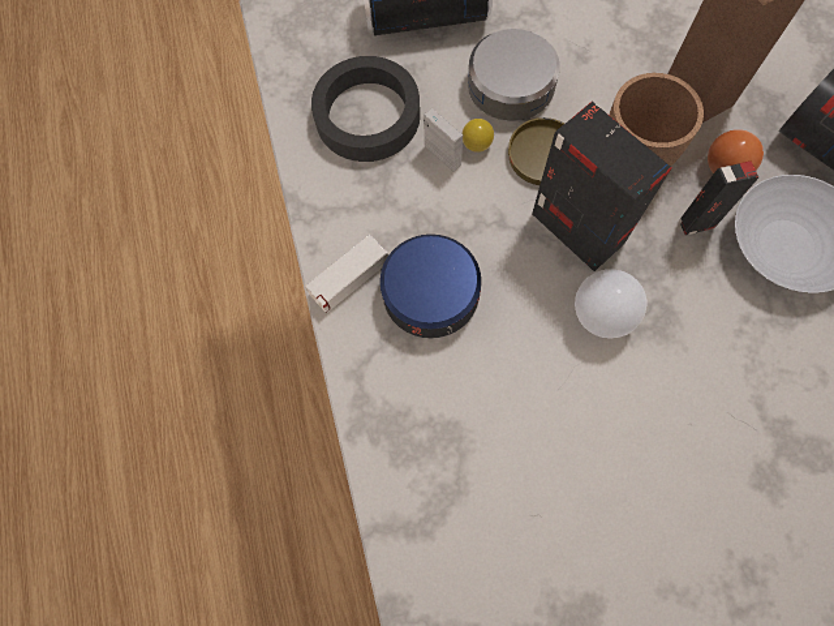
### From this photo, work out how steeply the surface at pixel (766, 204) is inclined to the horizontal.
Roughly 35 deg.

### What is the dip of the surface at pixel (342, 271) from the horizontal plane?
Roughly 0 deg.

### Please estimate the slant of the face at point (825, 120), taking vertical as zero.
Roughly 38 deg.

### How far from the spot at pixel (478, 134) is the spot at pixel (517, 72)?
Roughly 0.07 meters.

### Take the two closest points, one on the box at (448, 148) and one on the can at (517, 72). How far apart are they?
Roughly 0.05 meters.

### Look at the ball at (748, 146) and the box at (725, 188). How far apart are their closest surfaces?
Roughly 0.03 meters.

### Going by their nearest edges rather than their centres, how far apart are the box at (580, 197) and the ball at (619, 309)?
Roughly 0.01 meters.

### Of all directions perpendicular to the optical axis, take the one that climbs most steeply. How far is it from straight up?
Roughly 71 deg.

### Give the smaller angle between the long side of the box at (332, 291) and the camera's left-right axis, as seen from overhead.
Roughly 42 deg.

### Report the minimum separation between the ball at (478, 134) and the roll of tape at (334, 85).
Roughly 0.04 meters.

